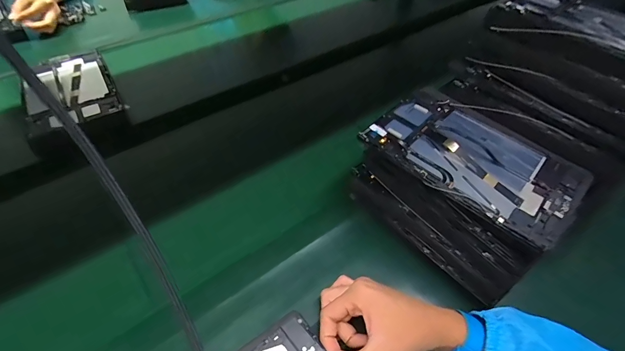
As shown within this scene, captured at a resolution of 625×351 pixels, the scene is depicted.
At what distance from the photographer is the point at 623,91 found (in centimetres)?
37.4

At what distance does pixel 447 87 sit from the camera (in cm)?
50.6

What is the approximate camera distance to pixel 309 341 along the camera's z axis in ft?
1.24

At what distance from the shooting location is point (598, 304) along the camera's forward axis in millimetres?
578

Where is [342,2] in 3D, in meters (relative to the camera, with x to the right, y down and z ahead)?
(0.109, -0.619, 1.210)

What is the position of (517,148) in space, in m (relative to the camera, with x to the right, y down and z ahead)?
(0.266, -0.035, 0.438)

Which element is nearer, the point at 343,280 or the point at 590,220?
the point at 343,280

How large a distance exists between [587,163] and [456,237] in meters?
0.19

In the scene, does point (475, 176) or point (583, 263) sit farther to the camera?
point (583, 263)

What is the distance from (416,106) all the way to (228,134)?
0.42 meters

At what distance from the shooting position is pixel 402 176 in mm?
436

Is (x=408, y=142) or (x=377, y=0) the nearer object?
(x=408, y=142)

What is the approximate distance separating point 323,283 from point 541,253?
0.26m

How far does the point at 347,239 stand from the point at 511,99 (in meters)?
0.30

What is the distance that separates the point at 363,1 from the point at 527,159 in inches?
38.48

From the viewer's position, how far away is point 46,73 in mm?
661

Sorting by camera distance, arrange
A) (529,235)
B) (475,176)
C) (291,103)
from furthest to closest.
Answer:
(291,103), (475,176), (529,235)

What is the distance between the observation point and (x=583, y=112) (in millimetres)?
415

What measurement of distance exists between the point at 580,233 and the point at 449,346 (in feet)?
1.15

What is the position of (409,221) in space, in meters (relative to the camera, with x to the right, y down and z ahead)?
(0.130, 0.062, 0.453)

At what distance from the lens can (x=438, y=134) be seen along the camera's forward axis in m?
0.44

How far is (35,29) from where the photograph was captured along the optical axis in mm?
769

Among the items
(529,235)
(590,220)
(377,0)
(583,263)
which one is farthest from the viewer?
(377,0)
